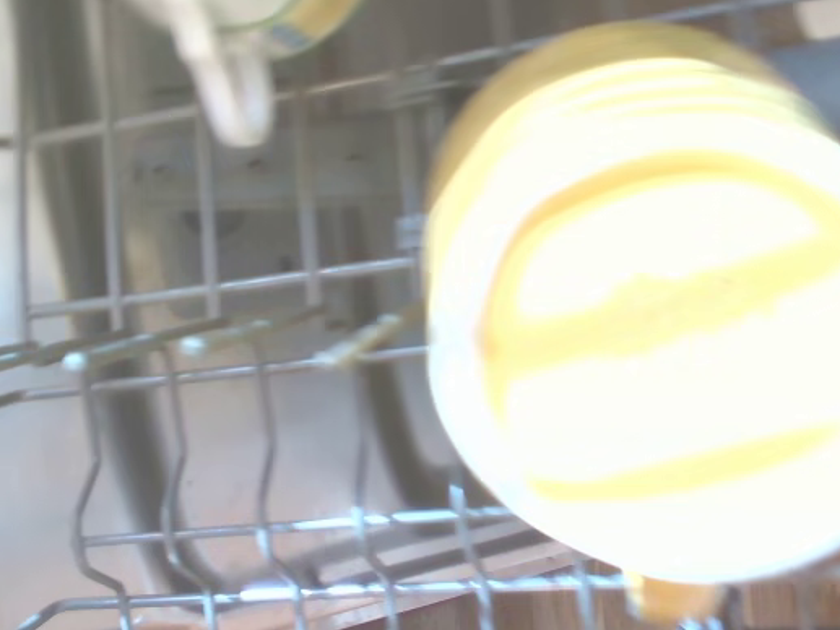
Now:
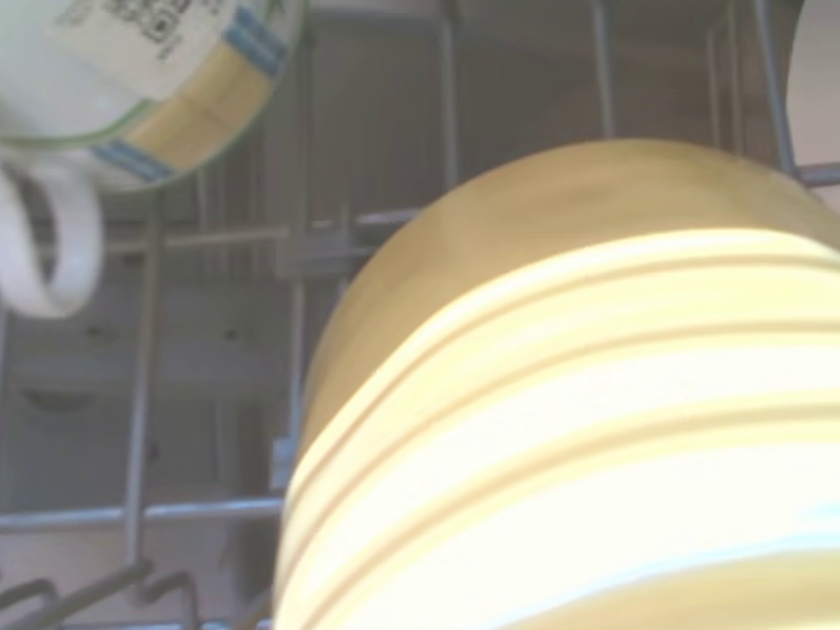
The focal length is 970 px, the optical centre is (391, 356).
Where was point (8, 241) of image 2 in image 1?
[221, 96]
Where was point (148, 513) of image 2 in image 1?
[322, 273]
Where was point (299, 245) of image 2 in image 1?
[400, 85]
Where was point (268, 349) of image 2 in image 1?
[381, 165]
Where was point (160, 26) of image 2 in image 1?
out of view
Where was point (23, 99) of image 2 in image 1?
[228, 0]
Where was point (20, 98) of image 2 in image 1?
[226, 0]
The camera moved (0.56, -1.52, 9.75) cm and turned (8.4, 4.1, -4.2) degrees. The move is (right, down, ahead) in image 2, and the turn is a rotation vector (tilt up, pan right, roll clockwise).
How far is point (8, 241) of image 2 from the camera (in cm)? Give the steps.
In image 1: (221, 96)
Lens distortion: small
Without the rotation = (221, 96) rotated by (-8.4, -4.1, 4.2) degrees = (169, 227)
Shift in x = 169 - 8 = 161 px
Pixels from centre = 169 - 391 = -222 px
Depth = (focal length · move right - pixels from centre · move ahead) / shift = (970 · 0.56 - (-222) · 9.75) / 161 = (543.2 - (-2164.5)) / 161 = 2707.7 / 161 = 16.8 cm
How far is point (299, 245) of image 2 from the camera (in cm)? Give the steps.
In image 1: (400, 85)
Lens distortion: small
Without the rotation = (400, 85) rotated by (-8.4, -4.1, 4.2) degrees = (345, 232)
Shift in x = 345 - 299 = 46 px
Pixels from centre = 345 - 391 = -46 px
Depth = (focal length · move right - pixels from centre · move ahead) / shift = (970 · 0.56 - (-46) · 9.75) / 46 = (543.2 - (-448.5)) / 46 = 991.7 / 46 = 21.6 cm
